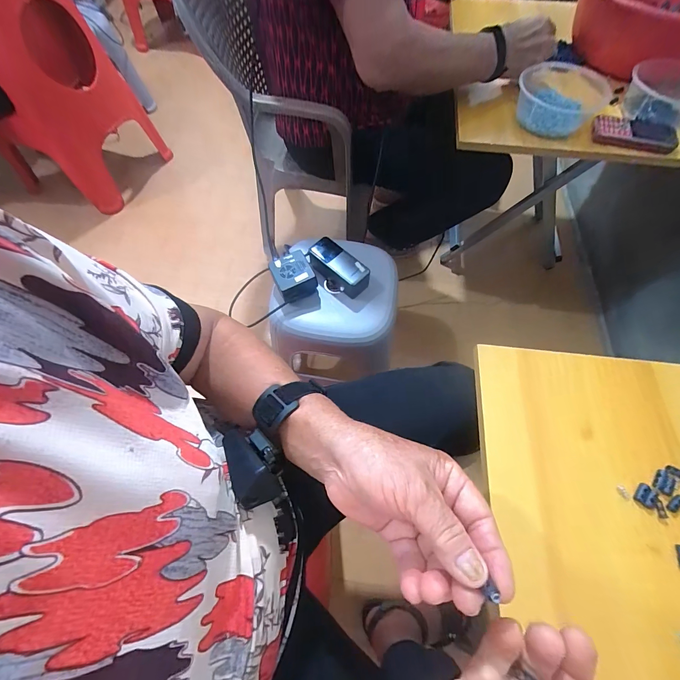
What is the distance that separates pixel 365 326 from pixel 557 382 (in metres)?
0.335

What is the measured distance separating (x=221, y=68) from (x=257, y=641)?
75.9cm

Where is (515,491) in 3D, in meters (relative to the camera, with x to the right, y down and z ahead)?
(0.174, 0.150, 0.316)

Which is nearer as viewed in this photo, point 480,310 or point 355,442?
point 355,442

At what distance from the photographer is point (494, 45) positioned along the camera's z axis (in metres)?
0.569

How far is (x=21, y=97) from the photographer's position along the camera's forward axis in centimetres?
80.3

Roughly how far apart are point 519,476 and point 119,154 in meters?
1.636

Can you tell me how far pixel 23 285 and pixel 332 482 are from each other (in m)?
0.204

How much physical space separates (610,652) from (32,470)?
0.413 m

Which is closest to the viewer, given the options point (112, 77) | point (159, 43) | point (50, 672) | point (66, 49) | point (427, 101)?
point (50, 672)

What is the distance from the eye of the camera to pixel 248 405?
0.277 m

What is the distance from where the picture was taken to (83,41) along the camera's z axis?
0.801 meters

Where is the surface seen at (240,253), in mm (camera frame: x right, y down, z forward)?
(-338, -295, 1084)

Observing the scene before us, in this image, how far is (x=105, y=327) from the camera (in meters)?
0.178

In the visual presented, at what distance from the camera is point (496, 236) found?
1217 millimetres

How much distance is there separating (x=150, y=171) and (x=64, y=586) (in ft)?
5.042

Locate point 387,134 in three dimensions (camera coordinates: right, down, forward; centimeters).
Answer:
(10.6, -45.9, 71.0)

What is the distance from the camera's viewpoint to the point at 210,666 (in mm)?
192

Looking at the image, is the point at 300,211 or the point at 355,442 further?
the point at 300,211

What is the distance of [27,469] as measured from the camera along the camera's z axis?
130 mm

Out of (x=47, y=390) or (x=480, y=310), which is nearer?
(x=47, y=390)

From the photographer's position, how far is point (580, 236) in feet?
3.578

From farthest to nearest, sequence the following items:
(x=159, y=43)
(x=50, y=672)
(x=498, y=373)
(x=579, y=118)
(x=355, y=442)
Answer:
(x=159, y=43) → (x=579, y=118) → (x=498, y=373) → (x=355, y=442) → (x=50, y=672)
